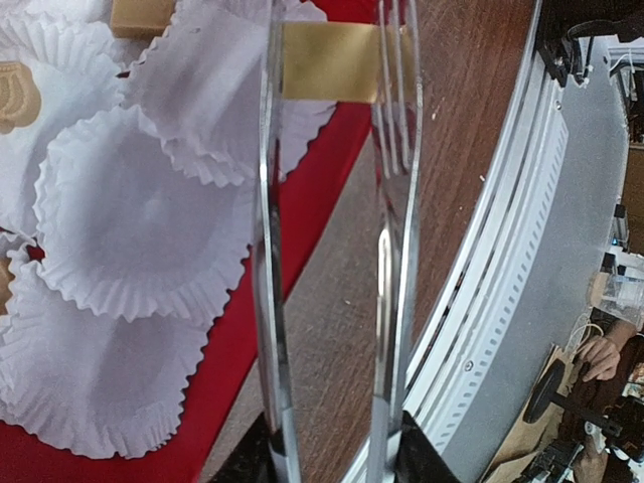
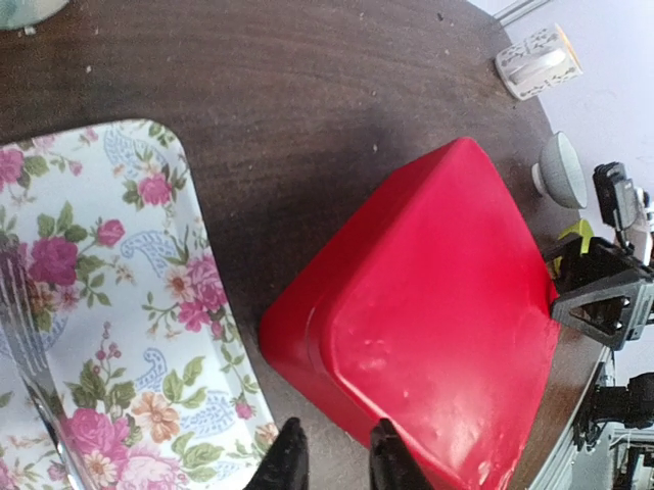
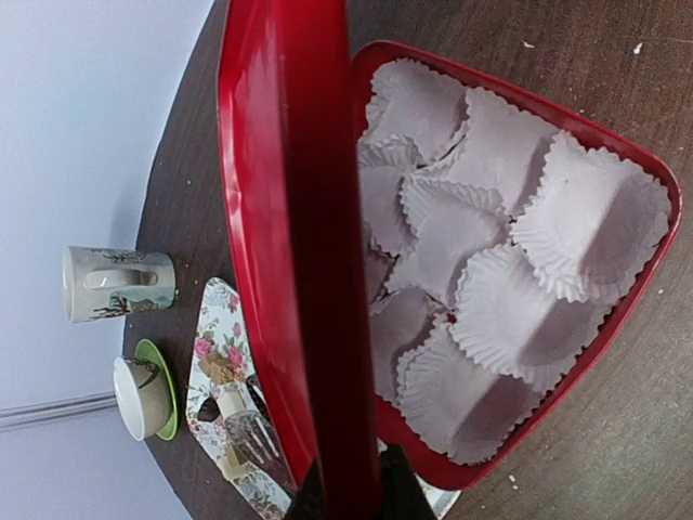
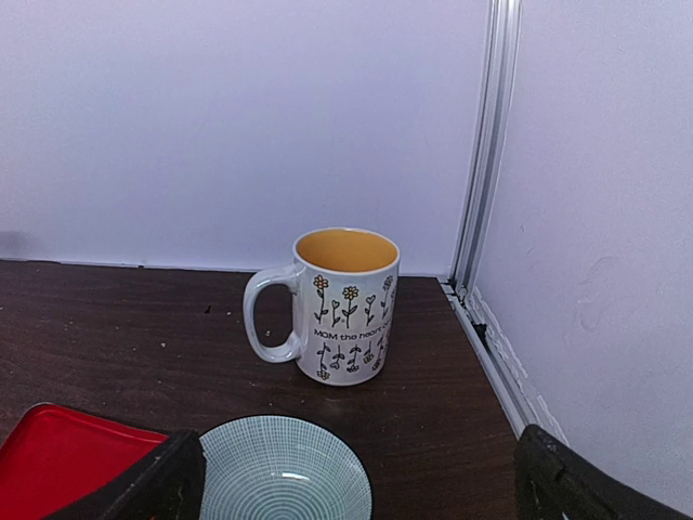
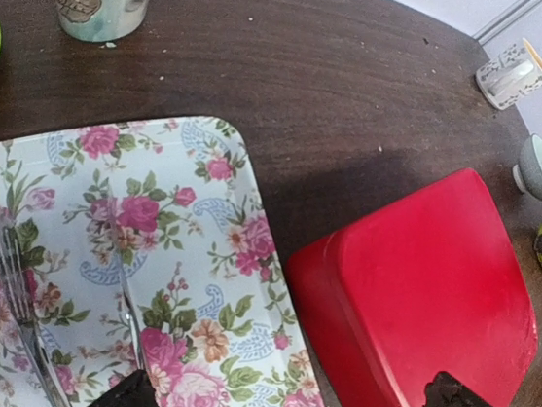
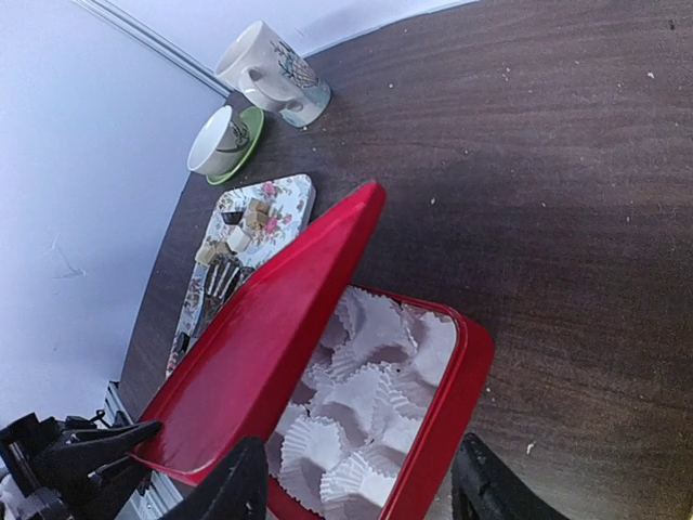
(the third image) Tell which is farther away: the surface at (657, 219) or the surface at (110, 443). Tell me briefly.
The surface at (110, 443) is further away.

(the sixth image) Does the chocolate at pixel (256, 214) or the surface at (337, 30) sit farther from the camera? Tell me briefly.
The surface at (337, 30), I'd say.

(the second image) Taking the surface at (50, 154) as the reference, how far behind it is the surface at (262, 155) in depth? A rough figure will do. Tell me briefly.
76 millimetres, approximately.

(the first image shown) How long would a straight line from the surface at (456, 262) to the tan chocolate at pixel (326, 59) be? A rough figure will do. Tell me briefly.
Estimated: 184 millimetres.

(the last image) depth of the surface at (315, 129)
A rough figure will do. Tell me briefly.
Its depth is about 460 millimetres.

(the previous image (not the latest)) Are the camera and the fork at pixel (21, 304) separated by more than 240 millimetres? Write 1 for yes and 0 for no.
0

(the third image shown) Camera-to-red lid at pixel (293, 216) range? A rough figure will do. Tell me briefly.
I'd estimate 45 millimetres.

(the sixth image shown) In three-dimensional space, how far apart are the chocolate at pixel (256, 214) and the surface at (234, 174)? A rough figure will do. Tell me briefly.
Looks like 142 millimetres.

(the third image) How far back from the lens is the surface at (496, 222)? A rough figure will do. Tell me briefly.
Depth: 179 millimetres.

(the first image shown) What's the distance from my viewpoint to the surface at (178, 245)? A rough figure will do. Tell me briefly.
Looks like 112 millimetres.

